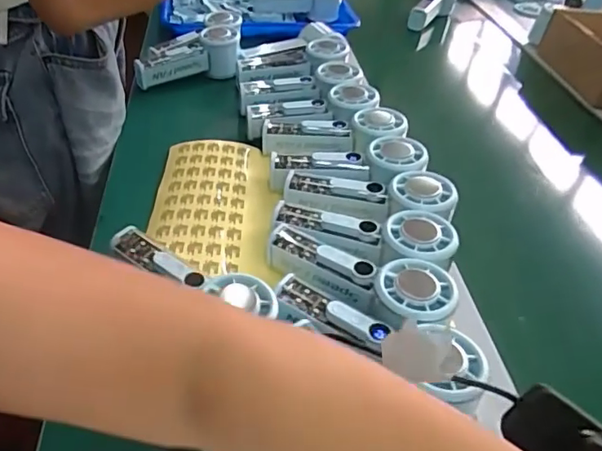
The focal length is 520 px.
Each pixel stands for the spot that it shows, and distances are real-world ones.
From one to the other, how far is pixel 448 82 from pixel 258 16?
983 mm

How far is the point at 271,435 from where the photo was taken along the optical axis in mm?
214

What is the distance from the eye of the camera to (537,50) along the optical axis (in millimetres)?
936

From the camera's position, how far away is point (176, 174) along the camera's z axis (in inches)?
21.23

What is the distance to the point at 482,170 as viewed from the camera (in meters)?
1.956

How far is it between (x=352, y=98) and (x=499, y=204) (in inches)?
59.14

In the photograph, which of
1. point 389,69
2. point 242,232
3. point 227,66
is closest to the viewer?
point 242,232

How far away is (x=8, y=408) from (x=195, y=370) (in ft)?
0.254

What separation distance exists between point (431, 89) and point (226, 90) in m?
1.109

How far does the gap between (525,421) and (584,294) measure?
1861 millimetres

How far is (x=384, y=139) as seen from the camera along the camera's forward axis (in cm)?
55.8

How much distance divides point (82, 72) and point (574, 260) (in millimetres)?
1885

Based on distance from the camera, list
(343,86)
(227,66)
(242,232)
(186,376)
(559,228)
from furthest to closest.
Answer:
(559,228) → (227,66) → (343,86) → (242,232) → (186,376)

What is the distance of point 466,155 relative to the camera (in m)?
1.916

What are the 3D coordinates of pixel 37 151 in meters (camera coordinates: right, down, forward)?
(-0.289, -0.081, 0.533)

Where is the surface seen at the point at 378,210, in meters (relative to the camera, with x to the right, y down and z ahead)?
(0.070, -0.015, 0.505)

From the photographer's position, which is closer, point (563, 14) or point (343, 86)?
point (343, 86)

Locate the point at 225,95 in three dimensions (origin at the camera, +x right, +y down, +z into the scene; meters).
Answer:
(-0.106, -0.182, 0.712)

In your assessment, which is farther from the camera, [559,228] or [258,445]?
[559,228]

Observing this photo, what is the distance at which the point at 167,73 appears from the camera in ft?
2.227

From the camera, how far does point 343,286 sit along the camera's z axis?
438 millimetres

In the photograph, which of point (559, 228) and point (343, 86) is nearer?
point (343, 86)

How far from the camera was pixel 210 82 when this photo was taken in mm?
717
